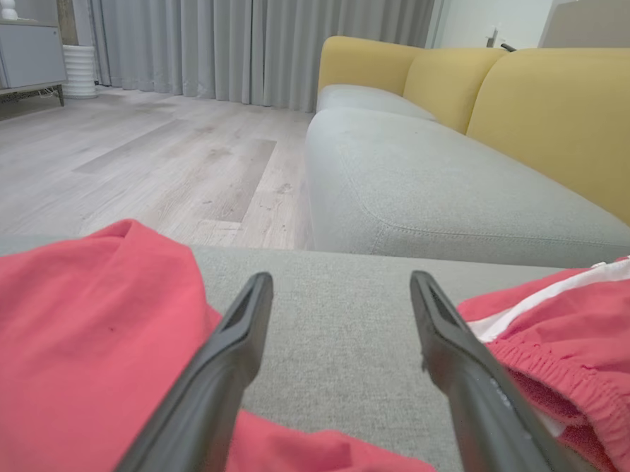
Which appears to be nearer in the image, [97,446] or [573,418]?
[97,446]

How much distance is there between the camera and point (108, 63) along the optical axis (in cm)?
325.4

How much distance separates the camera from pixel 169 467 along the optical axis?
53 millimetres

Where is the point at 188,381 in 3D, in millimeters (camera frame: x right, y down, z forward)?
(-25, 29, 68)

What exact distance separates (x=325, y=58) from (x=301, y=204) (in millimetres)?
1702

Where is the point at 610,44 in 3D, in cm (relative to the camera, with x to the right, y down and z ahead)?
(102.1, -67.0, 111.3)

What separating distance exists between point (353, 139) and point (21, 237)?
28.00 inches

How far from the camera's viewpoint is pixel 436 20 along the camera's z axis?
2932mm

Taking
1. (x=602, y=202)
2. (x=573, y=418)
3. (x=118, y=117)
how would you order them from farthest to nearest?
1. (x=118, y=117)
2. (x=602, y=202)
3. (x=573, y=418)

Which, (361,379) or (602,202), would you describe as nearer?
(361,379)

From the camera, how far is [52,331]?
0.133 m

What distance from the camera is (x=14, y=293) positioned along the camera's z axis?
0.147 meters

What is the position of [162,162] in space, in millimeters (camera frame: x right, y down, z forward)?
(-689, -331, 1624)

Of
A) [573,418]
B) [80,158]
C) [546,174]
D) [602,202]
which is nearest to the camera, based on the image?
[573,418]

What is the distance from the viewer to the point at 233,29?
3.156 metres

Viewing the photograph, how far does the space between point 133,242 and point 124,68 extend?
151.07 inches

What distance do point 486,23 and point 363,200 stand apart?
2.120 m

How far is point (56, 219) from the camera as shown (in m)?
1.070

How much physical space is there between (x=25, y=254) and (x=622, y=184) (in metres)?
0.943

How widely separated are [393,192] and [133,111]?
8.285 ft

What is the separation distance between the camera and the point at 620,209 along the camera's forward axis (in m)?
0.670

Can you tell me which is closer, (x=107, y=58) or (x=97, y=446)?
(x=97, y=446)

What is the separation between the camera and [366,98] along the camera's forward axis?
185.2cm
